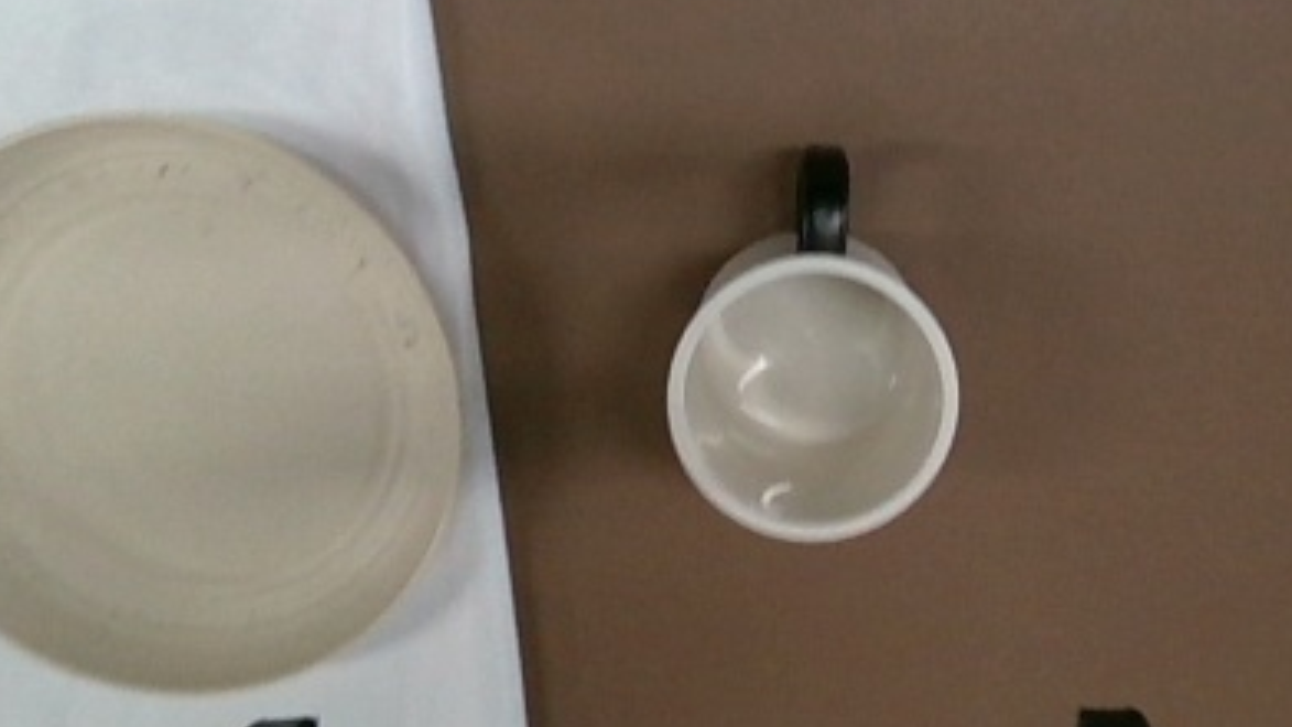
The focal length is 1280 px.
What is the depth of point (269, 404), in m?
0.500
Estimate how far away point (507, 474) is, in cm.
51.3
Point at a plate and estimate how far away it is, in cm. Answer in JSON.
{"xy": [163, 394], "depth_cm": 50.0}
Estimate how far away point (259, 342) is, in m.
0.496
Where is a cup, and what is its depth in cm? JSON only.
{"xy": [817, 378], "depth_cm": 50.1}
